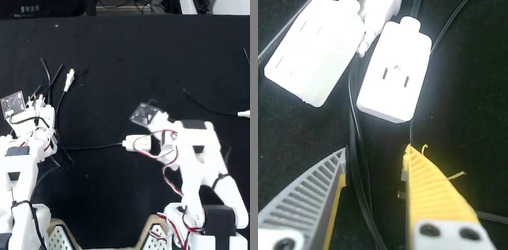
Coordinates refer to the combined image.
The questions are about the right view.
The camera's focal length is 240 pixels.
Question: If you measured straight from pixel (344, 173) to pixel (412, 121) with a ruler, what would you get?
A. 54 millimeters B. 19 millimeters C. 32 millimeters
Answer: A.

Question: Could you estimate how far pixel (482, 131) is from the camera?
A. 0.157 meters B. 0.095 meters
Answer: A.

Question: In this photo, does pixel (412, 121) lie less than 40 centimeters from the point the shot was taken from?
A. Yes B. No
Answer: A.

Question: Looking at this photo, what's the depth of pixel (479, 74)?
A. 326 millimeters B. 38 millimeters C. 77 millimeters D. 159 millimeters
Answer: D.

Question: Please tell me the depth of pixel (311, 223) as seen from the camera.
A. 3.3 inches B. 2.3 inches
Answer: A.

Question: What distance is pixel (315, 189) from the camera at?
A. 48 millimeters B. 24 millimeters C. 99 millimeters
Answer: C.

